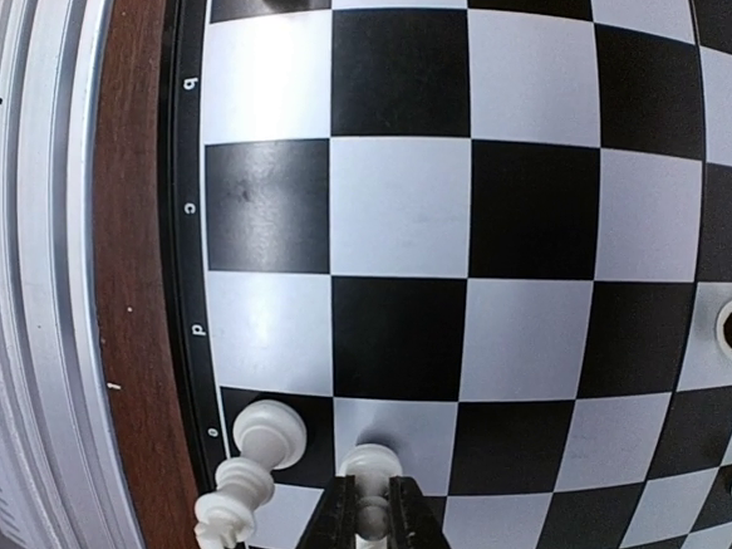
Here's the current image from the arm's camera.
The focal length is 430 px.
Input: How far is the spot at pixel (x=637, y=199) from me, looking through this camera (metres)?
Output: Looks like 0.087 m.
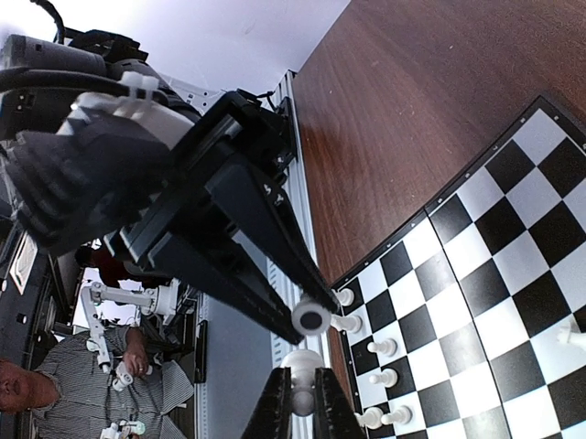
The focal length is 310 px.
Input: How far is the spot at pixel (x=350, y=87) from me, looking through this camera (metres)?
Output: Looks like 0.446 m.
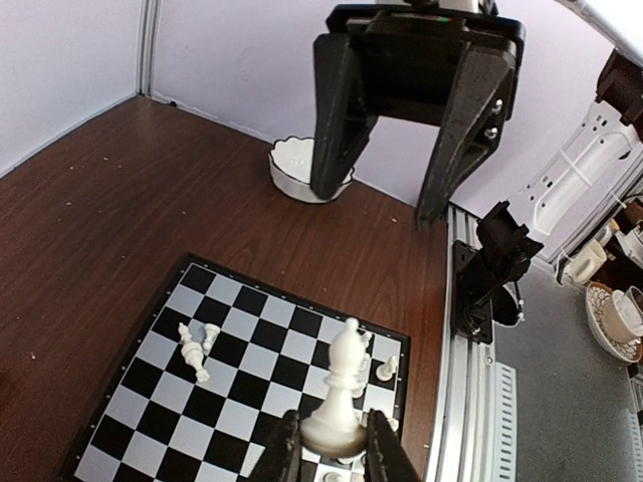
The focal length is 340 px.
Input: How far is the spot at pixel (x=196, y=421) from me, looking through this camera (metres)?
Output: Looks like 0.252 m.
